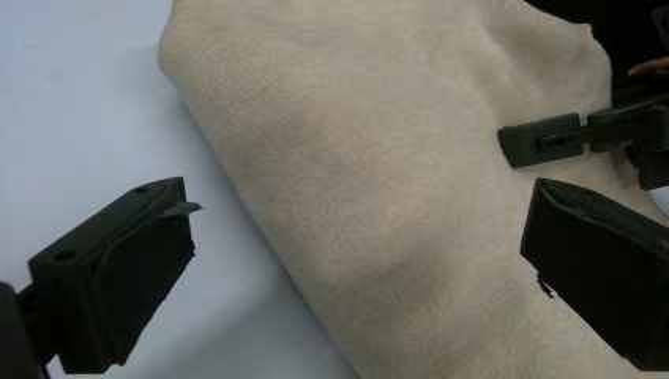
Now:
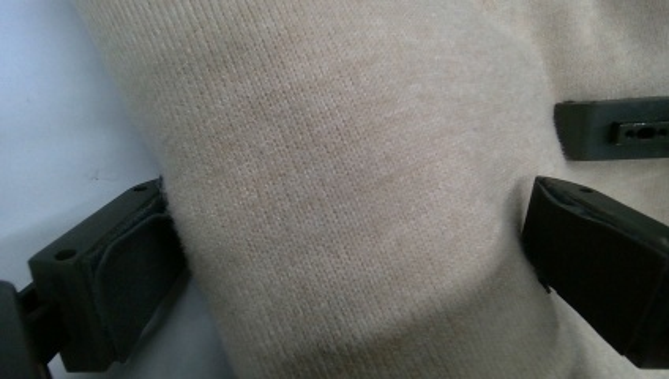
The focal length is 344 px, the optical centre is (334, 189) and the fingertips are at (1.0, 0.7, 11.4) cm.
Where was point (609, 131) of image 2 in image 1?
[536, 144]
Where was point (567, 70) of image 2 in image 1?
[499, 104]
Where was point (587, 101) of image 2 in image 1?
[517, 125]
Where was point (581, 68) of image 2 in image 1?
[508, 102]
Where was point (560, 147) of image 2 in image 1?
[506, 159]
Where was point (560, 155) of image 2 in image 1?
[508, 165]
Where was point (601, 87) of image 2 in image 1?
[525, 113]
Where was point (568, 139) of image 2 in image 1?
[510, 153]
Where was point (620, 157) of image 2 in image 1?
[548, 159]
